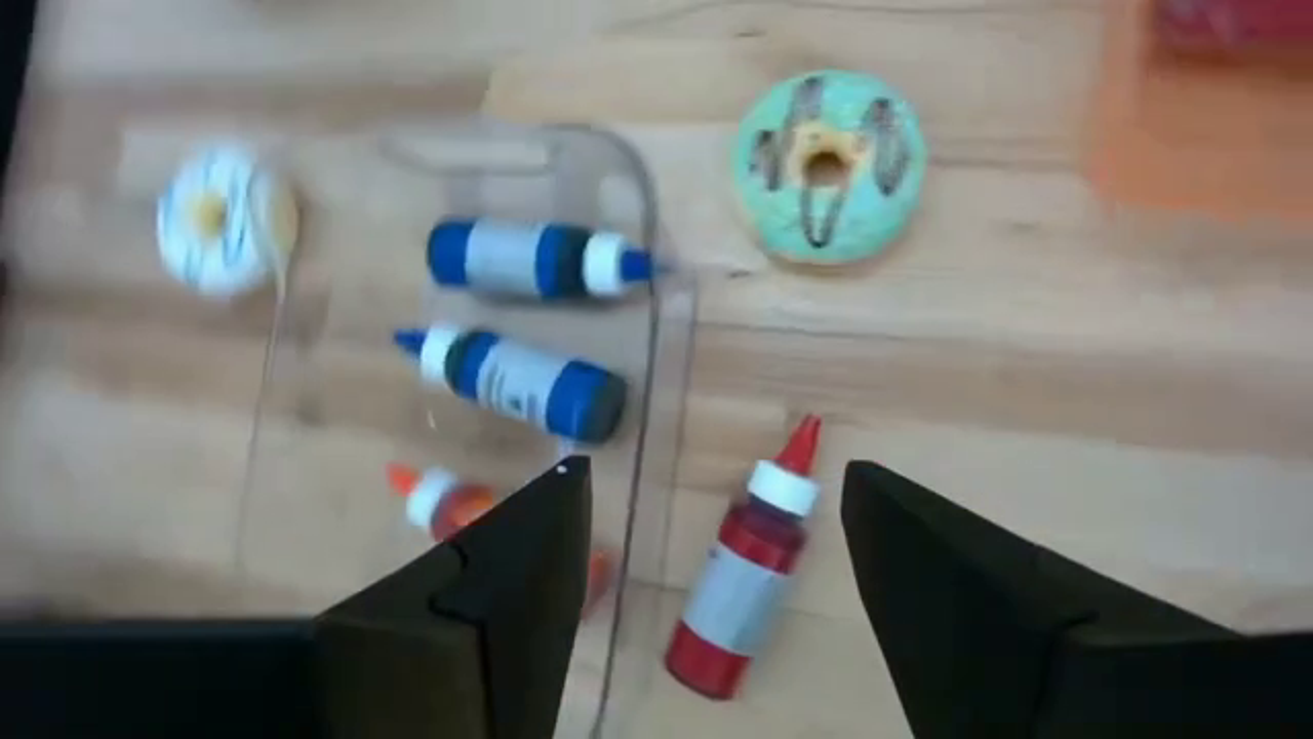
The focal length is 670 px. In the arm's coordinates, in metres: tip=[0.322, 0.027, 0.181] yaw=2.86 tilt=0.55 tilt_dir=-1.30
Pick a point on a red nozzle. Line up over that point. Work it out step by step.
Red nozzle: pixel (794, 458)
Where the gripper would land: (816, 458)
Gap right in the picture ≈ -0.009 m
Gap up in the picture ≈ -0.001 m
Picture right, in the arm's axes = (cos(yaw), sin(yaw)) = (cos(2.86), sin(2.86)) = (-0.961, 0.278)
Picture up, in the arm's axes = (-sin(yaw), cos(yaw)) = (-0.278, -0.961)
Move = gap right × picture right + gap up × picture up = -0.009 × (-0.961, 0.278) + (-0.001) × (-0.278, -0.961) = (0.009, -0.002) m
Goal = tip + move = (0.322, 0.027) + (0.009, -0.002) = (0.331, 0.025) m
Length of the move = √(0.009² + (-0.002)²) = 0.009 m
Lined up already (within 0.02 m)? 0.009 < 0.02, so yes
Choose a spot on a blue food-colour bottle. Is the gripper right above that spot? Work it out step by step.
Blue food-colour bottle: pixel (554, 391)
Where the gripper would land: (816, 458)
Gap right in the picture ≈ -0.110 m
Gap up in the picture ≈ 0.028 m
Picture right, in the arm's axes = (cos(yaw), sin(yaw)) = (cos(2.86), sin(2.86)) = (-0.961, 0.278)
Picture up, in the arm's axes = (-sin(yaw), cos(yaw)) = (-0.278, -0.961)
Move = gap right × picture right + gap up × picture up = -0.110 × (-0.961, 0.278) + 0.028 × (-0.278, -0.961) = (0.098, -0.057) m
Goal = tip + move = (0.322, 0.027) + (0.098, -0.057) = (0.420, -0.030) m
Length of the move = √(0.098² + (-0.057)²) = 0.113 m
Lined up (within 0.02 m)? 0.113 ≥ 0.02, so no
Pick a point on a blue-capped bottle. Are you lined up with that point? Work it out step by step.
Blue-capped bottle: pixel (503, 257)
Where the gripper would land: (816, 458)
Gap right in the picture ≈ -0.138 m
Gap up in the picture ≈ 0.090 m
Picture right, in the arm's axes = (cos(yaw), sin(yaw)) = (cos(2.86), sin(2.86)) = (-0.961, 0.278)
Picture up, in the arm's axes = (-sin(yaw), cos(yaw)) = (-0.278, -0.961)
Move = gap right × picture right + gap up × picture up = -0.138 × (-0.961, 0.278) + 0.090 × (-0.278, -0.961) = (0.108, -0.125) m
Goal = tip + move = (0.322, 0.027) + (0.108, -0.125) = (0.430, -0.098) m
Length of the move = √(0.108² + (-0.125)²) = 0.165 m
Lined up (within 0.02 m)? 0.165 ≥ 0.02, so no
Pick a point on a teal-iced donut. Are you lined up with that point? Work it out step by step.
Teal-iced donut: pixel (831, 154)
Where the gripper would land: (816, 458)
Gap right in the picture ≈ 0.010 m
Gap up in the picture ≈ 0.128 m
Picture right, in the arm's axes = (cos(yaw), sin(yaw)) = (cos(2.86), sin(2.86)) = (-0.961, 0.278)
Picture up, in the arm's axes = (-sin(yaw), cos(yaw)) = (-0.278, -0.961)
Move = gap right × picture right + gap up × picture up = 0.010 × (-0.961, 0.278) + 0.128 × (-0.278, -0.961) = (-0.045, -0.120) m
Goal = tip + move = (0.322, 0.027) + (-0.045, -0.120) = (0.277, -0.093) m
Length of the move = √((-0.045)² + (-0.120)²) = 0.128 m
Lined up (within 0.02 m)? 0.128 ≥ 0.02, so no
